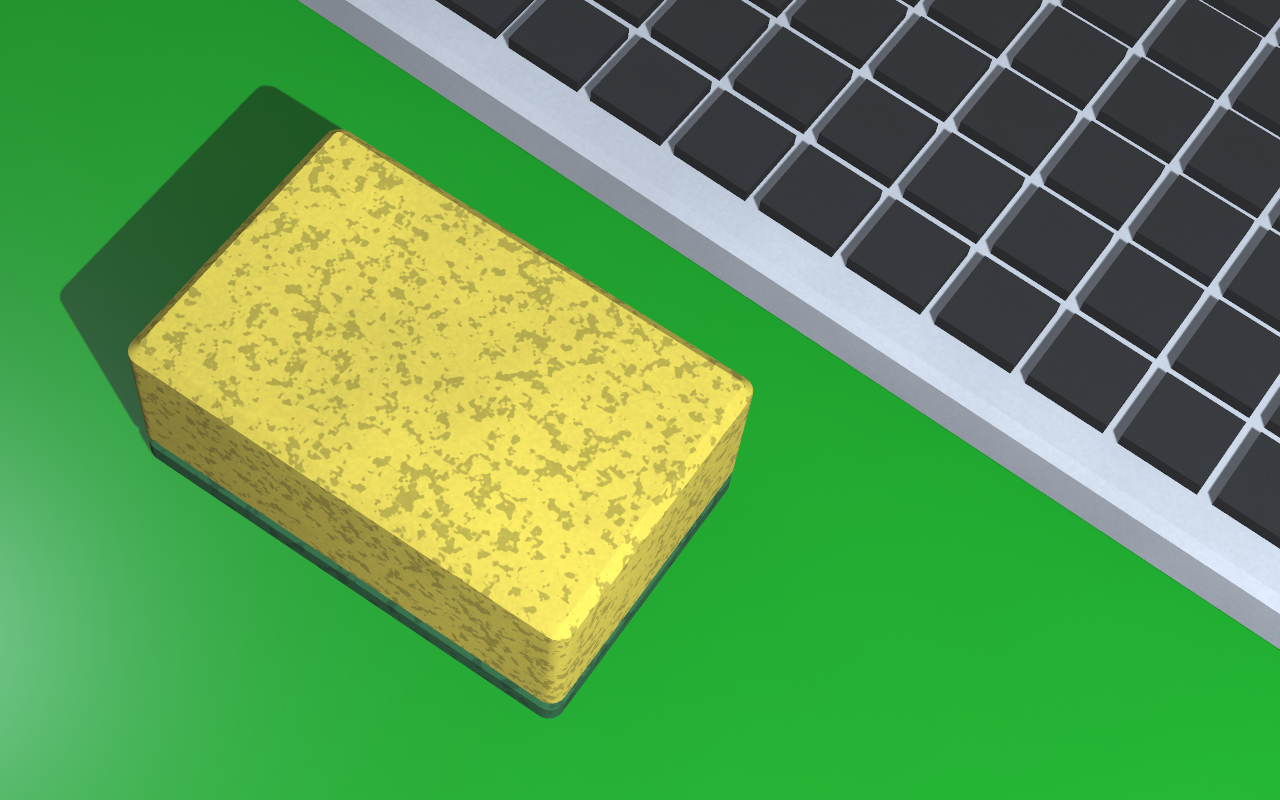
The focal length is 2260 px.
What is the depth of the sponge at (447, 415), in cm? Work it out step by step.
True span ≈ 9.1 cm
Edges: (211, 256), (670, 566)
Apparent span = √((670 - 211)² + (566 - 256)²) = 554 px
Distance = focal length · true span / apparent span = 2260 · 9.1 / 554 = 37.1 cm
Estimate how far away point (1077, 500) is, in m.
0.393
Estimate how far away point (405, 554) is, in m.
0.352
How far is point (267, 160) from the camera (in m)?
0.420
